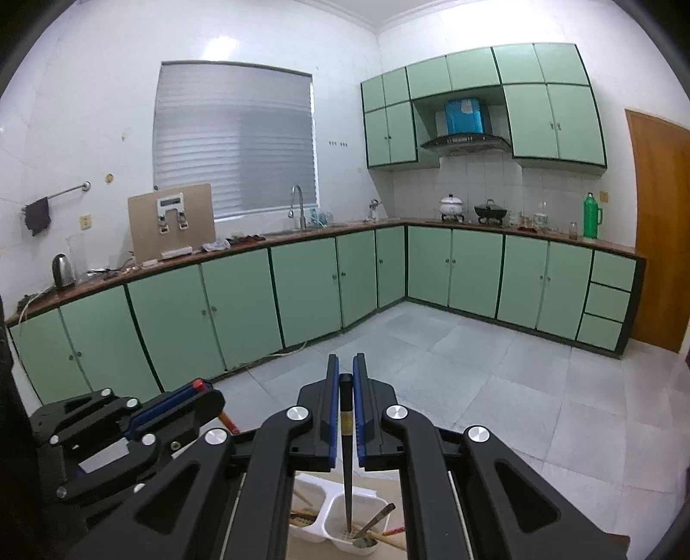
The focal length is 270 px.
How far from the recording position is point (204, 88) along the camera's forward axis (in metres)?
1.340

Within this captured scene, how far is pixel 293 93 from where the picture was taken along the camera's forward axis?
1837 mm

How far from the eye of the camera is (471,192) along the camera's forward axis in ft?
7.378

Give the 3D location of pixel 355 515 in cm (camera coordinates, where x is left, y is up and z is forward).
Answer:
(-1.3, -27.8, 24.4)

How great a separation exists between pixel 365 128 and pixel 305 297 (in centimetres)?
201.2

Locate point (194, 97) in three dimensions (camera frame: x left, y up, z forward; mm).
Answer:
(1122, 1459, 1317)

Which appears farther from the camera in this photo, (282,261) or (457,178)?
(457,178)

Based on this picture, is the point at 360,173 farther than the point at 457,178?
Yes

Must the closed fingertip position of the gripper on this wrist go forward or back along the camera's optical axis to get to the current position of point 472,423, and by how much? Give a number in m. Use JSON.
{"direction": "forward", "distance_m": 0.900}

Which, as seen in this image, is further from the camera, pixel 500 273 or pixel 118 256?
pixel 500 273

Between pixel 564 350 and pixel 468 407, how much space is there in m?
1.014

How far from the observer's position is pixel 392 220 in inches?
98.15

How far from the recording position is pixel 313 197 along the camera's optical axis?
225.8 cm

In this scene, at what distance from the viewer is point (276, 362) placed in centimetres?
166.3

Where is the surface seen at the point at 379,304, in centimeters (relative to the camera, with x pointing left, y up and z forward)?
(-29.4, -9.6, 229.0)

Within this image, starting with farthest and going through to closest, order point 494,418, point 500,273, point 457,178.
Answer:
point 457,178 > point 500,273 > point 494,418

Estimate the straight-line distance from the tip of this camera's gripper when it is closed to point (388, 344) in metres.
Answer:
1.744

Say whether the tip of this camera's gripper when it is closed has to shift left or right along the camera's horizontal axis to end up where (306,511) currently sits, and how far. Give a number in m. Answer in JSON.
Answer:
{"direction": "left", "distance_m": 0.053}

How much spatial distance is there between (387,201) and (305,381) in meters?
2.252

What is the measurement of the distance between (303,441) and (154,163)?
2.020 m

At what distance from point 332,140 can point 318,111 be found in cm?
33.7

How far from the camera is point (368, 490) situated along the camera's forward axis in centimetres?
26.5

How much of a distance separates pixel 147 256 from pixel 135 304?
31.6cm

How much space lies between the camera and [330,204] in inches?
94.00

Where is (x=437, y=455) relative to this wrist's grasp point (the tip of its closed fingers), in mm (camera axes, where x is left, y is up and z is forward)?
(-24, -7, -70)

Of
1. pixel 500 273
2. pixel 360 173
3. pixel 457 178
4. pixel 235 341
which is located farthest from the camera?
pixel 360 173

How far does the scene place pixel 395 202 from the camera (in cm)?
297.0
